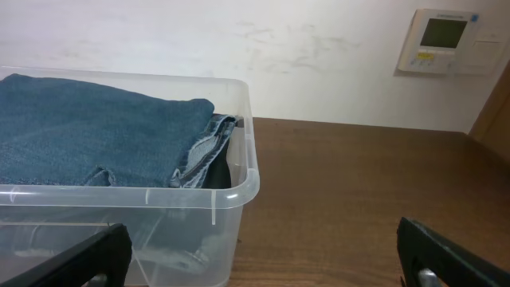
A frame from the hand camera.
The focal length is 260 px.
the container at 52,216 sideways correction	left by 5.4 inches
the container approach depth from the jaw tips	2.6 inches
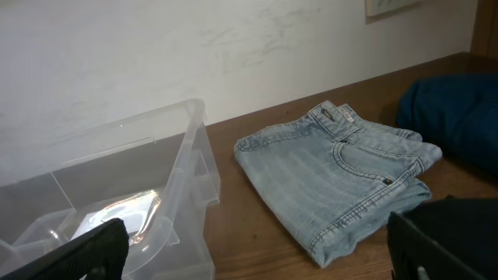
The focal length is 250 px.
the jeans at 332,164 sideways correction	right by 4.4 inches
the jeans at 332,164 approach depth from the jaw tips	8.7 inches
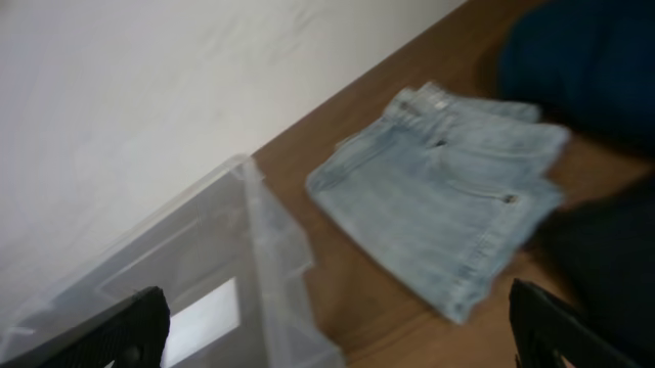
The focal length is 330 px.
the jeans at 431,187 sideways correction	right by 4.4 inches
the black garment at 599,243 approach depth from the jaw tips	5.3 inches
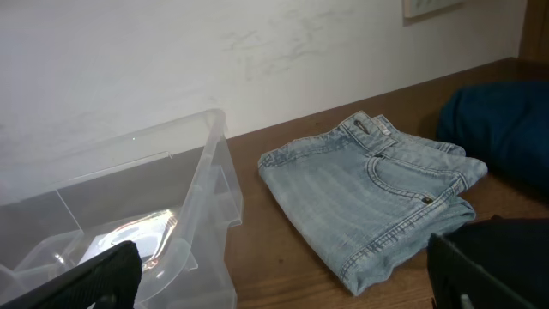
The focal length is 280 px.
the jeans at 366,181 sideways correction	right by 4.4 inches
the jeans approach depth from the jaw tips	8.6 inches
